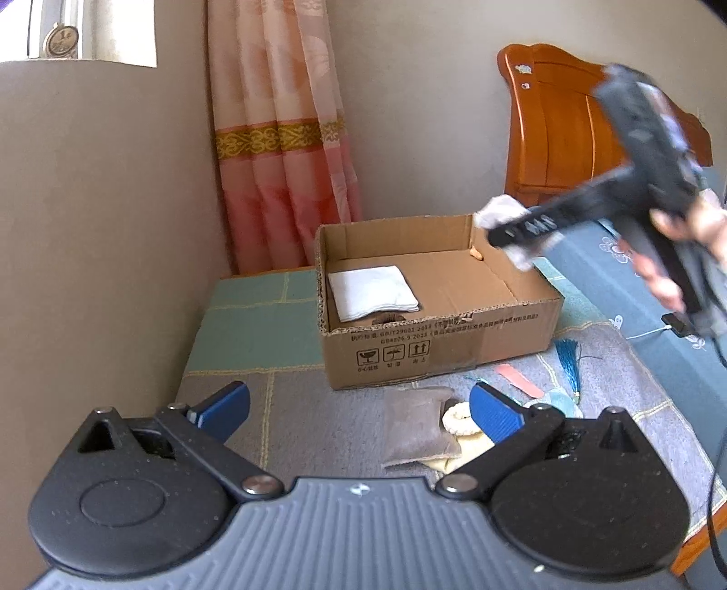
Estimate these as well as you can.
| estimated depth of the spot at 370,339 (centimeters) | 29.5 |
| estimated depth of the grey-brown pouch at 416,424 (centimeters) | 26.8 |
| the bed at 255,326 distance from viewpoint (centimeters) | 41.9 |
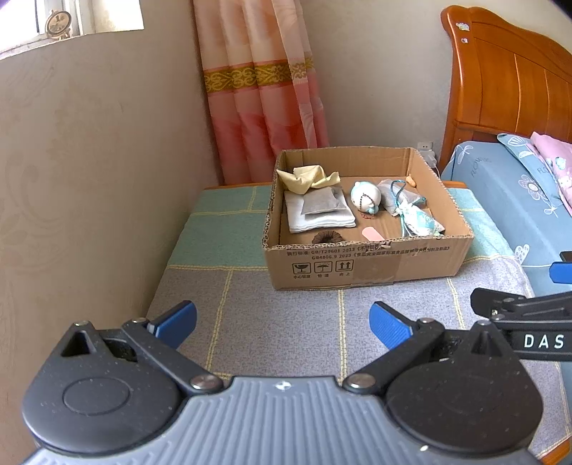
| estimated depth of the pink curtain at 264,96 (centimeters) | 62.9 |
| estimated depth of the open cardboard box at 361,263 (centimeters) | 29.0 |
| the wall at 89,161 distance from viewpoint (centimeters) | 24.1 |
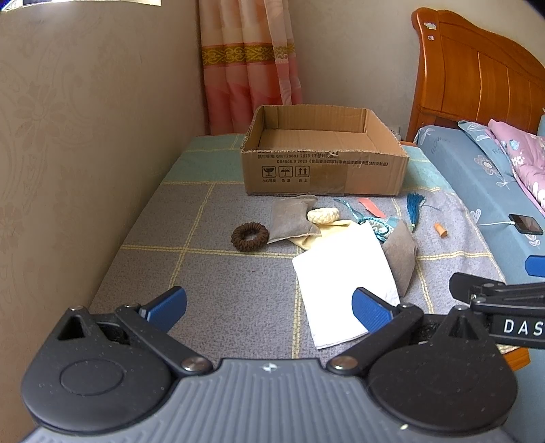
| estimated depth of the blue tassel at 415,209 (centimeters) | 34.7 |
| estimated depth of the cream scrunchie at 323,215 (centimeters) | 30.0 |
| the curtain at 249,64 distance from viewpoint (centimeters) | 67.4 |
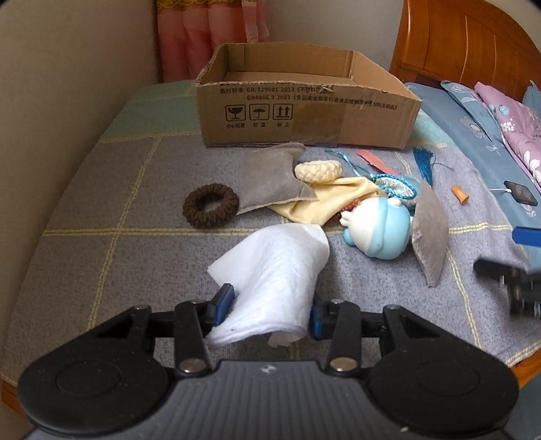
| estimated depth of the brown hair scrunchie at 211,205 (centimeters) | 22.0 |
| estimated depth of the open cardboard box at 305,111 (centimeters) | 25.0 |
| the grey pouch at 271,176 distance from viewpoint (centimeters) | 21.5 |
